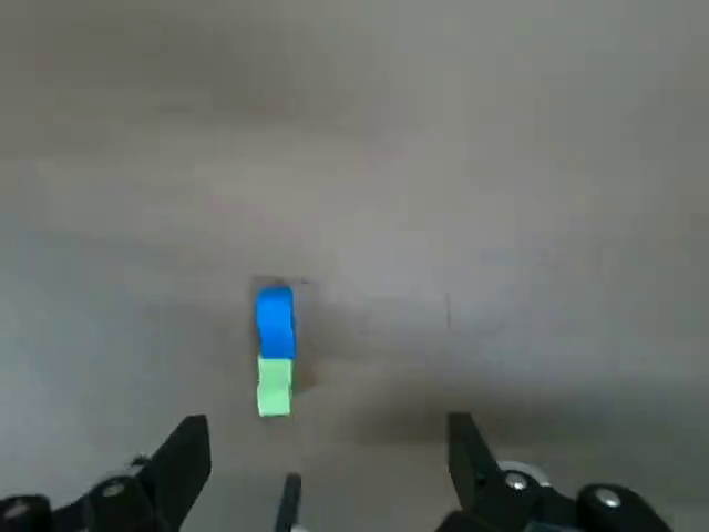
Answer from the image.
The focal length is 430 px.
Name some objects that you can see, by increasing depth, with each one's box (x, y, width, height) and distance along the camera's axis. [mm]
1. blue block: [256, 286, 40, 74], 250 mm
2. light green block: [258, 356, 34, 32], 263 mm
3. light green block: [257, 383, 34, 34], 265 mm

